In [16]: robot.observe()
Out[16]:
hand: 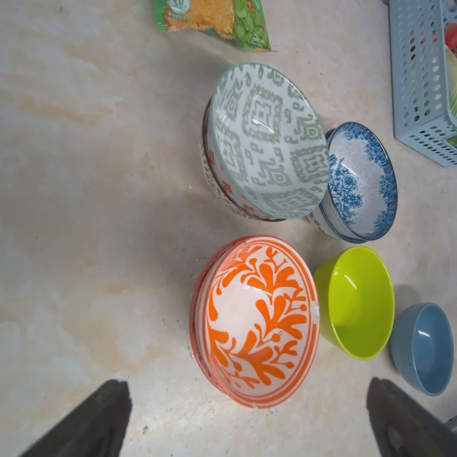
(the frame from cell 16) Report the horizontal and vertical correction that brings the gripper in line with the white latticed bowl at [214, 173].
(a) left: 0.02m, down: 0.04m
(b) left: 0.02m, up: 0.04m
(b) left: 0.02m, up: 0.04m
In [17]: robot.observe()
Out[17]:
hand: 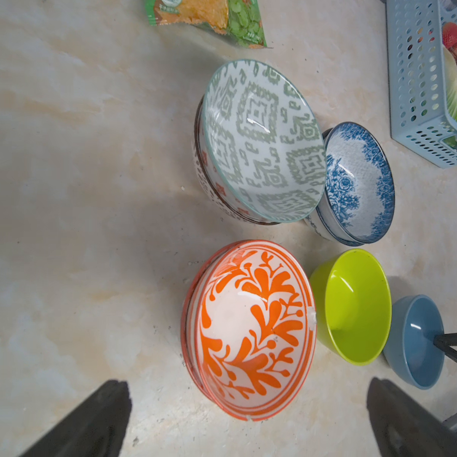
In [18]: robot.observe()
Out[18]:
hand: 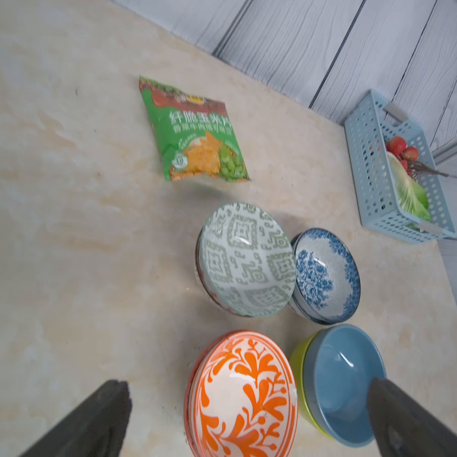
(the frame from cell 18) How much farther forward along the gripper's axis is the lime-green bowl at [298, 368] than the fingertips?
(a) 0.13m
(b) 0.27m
(a) 0.13m
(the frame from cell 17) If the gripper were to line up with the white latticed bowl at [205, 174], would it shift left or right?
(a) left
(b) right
(a) left
